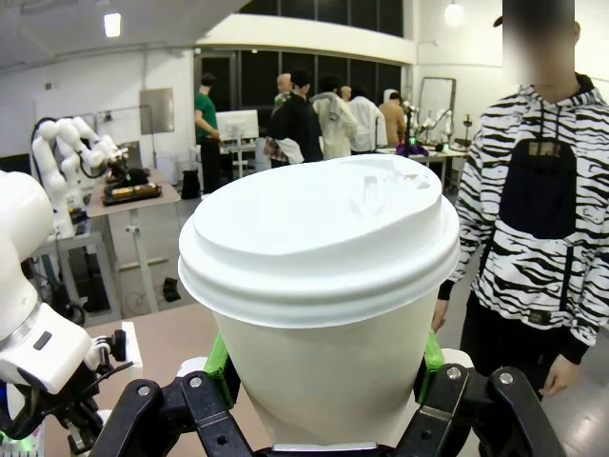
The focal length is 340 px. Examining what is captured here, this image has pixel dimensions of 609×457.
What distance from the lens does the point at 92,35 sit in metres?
3.539

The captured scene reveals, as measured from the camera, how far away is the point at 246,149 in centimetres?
525.5

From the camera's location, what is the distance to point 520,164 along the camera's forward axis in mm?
639

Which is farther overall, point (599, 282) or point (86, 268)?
point (86, 268)

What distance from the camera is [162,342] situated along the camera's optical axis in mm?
823

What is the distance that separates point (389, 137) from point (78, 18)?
14.622 ft

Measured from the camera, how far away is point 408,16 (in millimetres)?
6591

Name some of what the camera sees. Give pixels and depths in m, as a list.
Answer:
- zebra-striped hoodie (543, 218): 0.602 m

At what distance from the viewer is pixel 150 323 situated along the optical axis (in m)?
0.893

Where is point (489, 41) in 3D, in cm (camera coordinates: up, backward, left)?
(345.8, -478.6, -325.9)

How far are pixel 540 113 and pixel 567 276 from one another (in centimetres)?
35.2

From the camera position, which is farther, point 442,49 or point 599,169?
point 442,49

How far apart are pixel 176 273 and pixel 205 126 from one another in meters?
1.965

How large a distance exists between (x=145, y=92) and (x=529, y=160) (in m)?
6.351

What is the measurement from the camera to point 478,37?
196.96 inches

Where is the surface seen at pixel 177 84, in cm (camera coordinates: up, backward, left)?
(283.6, -567.8, 236.8)

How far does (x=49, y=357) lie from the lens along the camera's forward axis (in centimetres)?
20.9

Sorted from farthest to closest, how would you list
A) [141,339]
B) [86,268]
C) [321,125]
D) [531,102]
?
1. [321,125]
2. [86,268]
3. [141,339]
4. [531,102]
